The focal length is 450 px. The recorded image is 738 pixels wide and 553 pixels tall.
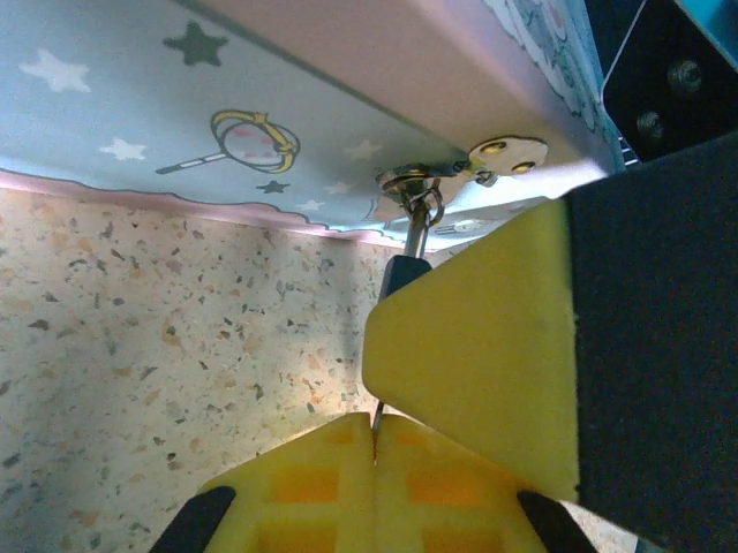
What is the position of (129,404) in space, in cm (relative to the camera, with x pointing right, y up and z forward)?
(-4.5, -2.4, 8.4)

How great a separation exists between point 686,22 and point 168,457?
0.151m

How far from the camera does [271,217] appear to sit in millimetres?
111

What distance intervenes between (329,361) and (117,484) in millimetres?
60

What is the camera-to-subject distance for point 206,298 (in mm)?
102

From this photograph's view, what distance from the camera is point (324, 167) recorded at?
85 millimetres

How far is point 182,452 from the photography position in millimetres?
90

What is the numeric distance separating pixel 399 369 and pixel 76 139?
0.191ft

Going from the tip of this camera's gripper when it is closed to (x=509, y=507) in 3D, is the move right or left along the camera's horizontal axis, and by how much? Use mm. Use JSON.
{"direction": "right", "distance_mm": 17}

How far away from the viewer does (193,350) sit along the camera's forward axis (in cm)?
9.6

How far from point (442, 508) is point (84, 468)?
61 mm

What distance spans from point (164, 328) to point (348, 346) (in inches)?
2.22

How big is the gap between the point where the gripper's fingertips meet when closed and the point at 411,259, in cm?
3.9

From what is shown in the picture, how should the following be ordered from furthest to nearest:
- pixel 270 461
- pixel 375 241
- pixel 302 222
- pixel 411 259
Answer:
pixel 375 241 → pixel 302 222 → pixel 411 259 → pixel 270 461

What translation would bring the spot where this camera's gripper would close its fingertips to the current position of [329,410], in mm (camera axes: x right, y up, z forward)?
(-12, -3, 30)

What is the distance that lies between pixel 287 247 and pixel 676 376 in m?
0.100

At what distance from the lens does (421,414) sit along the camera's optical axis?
0.205 ft

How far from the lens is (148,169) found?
0.077 meters

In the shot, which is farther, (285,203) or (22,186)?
(285,203)

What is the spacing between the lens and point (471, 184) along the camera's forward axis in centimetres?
10.1

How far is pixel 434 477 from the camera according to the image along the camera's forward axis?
0.228ft

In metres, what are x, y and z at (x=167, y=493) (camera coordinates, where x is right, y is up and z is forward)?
(-0.039, -0.042, 0.086)

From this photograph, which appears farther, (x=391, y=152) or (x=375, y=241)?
(x=375, y=241)

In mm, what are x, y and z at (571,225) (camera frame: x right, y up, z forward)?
(23, 6, 51)

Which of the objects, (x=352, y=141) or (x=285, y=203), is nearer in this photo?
(x=352, y=141)

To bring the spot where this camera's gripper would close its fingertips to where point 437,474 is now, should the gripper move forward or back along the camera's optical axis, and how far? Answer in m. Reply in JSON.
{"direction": "back", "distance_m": 0.023}

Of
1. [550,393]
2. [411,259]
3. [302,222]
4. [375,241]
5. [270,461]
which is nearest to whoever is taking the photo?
[550,393]
